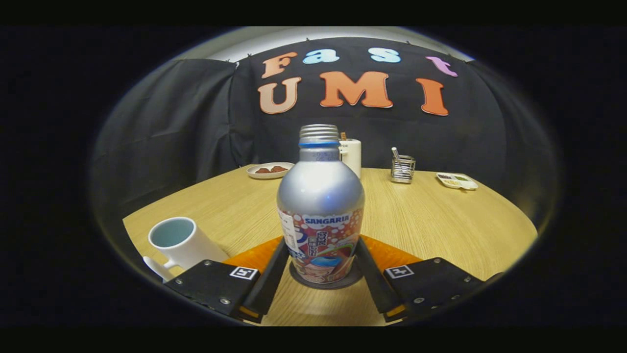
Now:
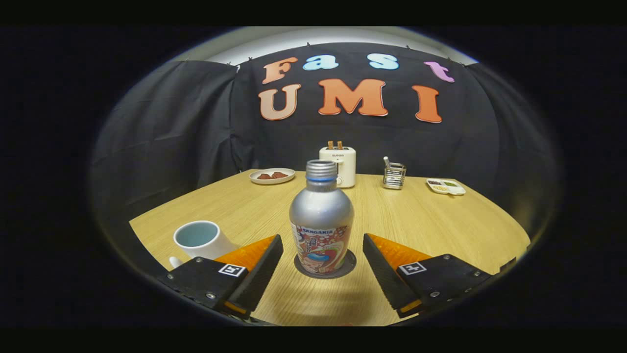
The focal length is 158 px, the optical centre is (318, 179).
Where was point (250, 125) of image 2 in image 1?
[249, 120]
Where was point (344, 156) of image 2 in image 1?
[348, 147]
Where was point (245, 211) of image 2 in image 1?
[238, 207]
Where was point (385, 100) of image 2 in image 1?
[389, 92]
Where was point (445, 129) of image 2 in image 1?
[451, 122]
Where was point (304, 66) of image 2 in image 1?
[305, 60]
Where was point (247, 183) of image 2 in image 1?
[245, 178]
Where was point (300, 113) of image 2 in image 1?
[301, 106]
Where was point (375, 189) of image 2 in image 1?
[383, 184]
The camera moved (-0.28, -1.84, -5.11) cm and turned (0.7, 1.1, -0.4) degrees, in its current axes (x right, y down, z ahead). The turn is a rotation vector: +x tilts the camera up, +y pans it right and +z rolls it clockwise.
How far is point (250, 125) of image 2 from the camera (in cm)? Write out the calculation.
Same point in image 1: (249, 120)
Lens distortion: too large to triangulate
Estimated depth ≈ 102.6 cm
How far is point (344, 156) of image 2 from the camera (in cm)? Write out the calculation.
Same point in image 1: (348, 147)
Lens distortion: small
Without the rotation = (348, 147) rotated by (-0.7, -1.1, 0.4) degrees = (345, 149)
Parallax in y = 149 - 156 = -7 px, too small to triangulate
Estimated depth ≈ 58.0 cm
